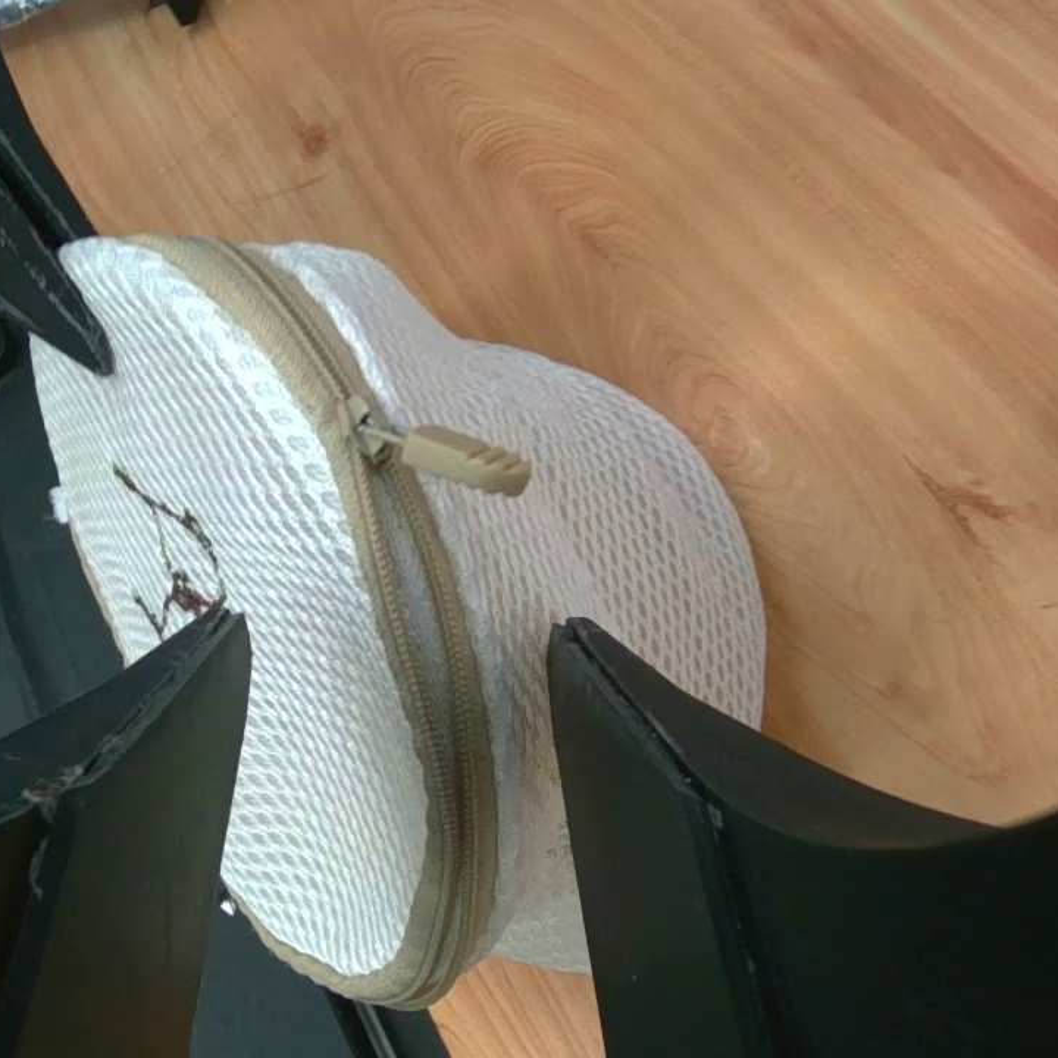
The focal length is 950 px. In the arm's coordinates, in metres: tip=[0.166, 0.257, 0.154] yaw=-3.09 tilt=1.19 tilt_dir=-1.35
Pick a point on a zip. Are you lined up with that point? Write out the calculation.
Zip: pixel (385, 450)
Where the gripper would land if lowered vertically: (392, 634)
Error right in the image ≈ 0.008 m
Error up in the image ≈ 0.023 m
Image right, in the arm's axes = (cos(yaw), sin(yaw)) = (cos(-3.09), sin(-3.09)) = (-0.999, -0.052)
Image up, in the arm's axes = (-sin(yaw), cos(yaw)) = (0.052, -0.999)
Move = error right · image right + error up · image up = 0.008 · (-0.999, -0.052) + 0.023 · (0.052, -0.999) = (-0.007, -0.023) m
Target = tip + move = (0.166, 0.257) + (-0.007, -0.023) = (0.159, 0.234) m
Distance to move = √((-0.007)² + (-0.023)²) = 0.024 m
Lined up (within 0.02 m)? 0.024 ≥ 0.02, so no
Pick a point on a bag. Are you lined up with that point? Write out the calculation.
Bag: pixel (300, 445)
Where the gripper would land if lowered vertically: (392, 634)
Error right in the image ≈ -0.005 m
Error up in the image ≈ 0.025 m
Image right, in the arm's axes = (cos(yaw), sin(yaw)) = (cos(-3.09), sin(-3.09)) = (-0.999, -0.052)
Image up, in the arm's axes = (-sin(yaw), cos(yaw)) = (0.052, -0.999)
Move = error right · image right + error up · image up = -0.005 · (-0.999, -0.052) + 0.025 · (0.052, -0.999) = (0.006, -0.025) m
Target = tip + move = (0.166, 0.257) + (0.006, -0.025) = (0.172, 0.232) m
Distance to move = √(0.006² + (-0.025)²) = 0.026 m
Lined up (within 0.02 m)? 0.026 ≥ 0.02, so no
